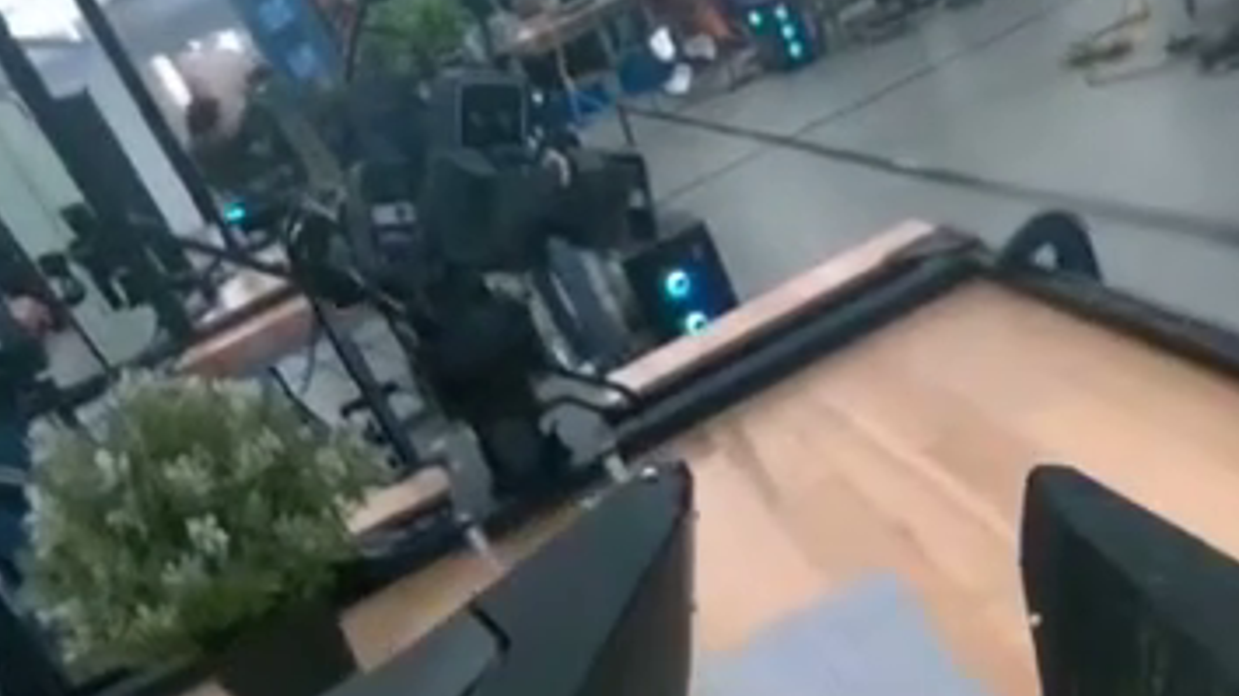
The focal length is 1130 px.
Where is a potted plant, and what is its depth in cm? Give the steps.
Pixel: (201, 491)
Edge pixels: (180, 658), (220, 384)
Apparent span = sqrt((220 - 180)**2 + (658 - 384)**2) = 277 px
Physical span ~ 14.7 cm
Depth = focal length * physical span / apparent span = 1130 * 14.7 / 277 = 60.0 cm
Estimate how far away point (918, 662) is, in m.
0.501
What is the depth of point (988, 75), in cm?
500.5
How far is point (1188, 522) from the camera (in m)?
0.514
